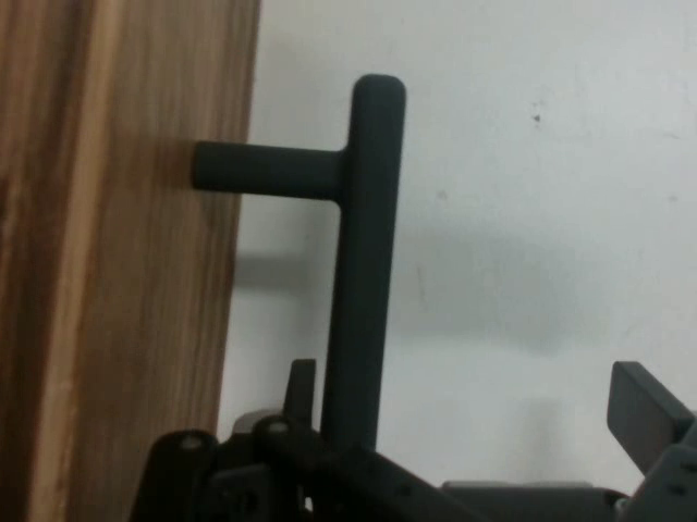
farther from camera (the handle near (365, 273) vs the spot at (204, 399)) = the spot at (204, 399)
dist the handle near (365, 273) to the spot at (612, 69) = 6 inches
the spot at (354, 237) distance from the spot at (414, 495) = 3 inches
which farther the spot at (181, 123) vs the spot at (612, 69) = the spot at (612, 69)
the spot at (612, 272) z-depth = 9 inches
